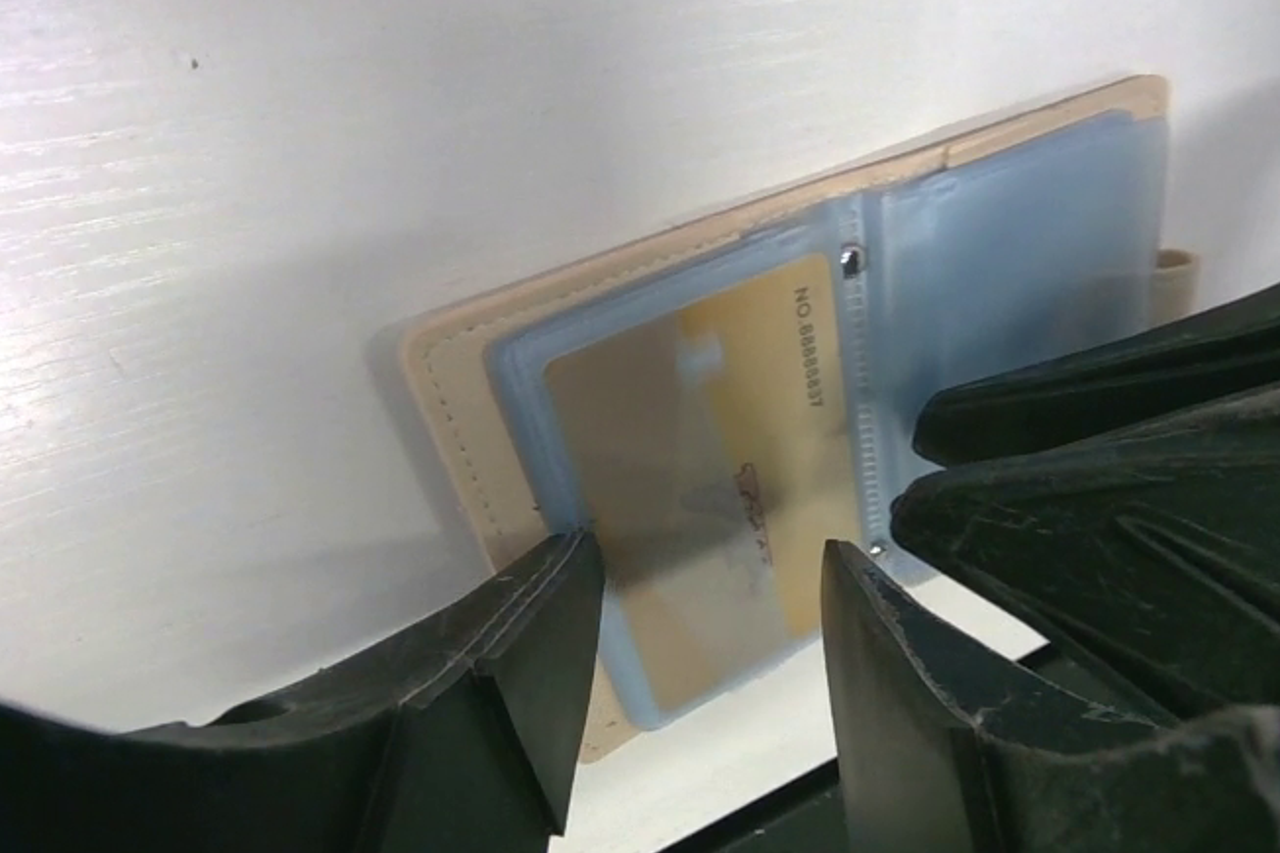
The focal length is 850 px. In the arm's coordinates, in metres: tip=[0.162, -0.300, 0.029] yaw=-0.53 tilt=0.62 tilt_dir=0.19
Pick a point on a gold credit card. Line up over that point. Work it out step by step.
Gold credit card: at (714, 432)
Spot straight below the gripper: (678, 521)
Gap right in the image ≈ 0.007 m
Gap up in the image ≈ 0.017 m
Image right, in the arm's axes = (cos(yaw), sin(yaw)) = (cos(-0.53), sin(-0.53)) = (0.863, -0.506)
Image up, in the arm's axes = (-sin(yaw), cos(yaw)) = (0.506, 0.863)
Move = gap right × image right + gap up × image up = 0.007 × (0.863, -0.506) + 0.017 × (0.506, 0.863) = (0.015, 0.011) m
New position = tip + move = (0.162, -0.300) + (0.015, 0.011) = (0.177, -0.289) m
Distance to move = √(0.015² + 0.011²) = 0.019 m
Lined up already (within 0.02 m)? 0.019 < 0.02, so yes
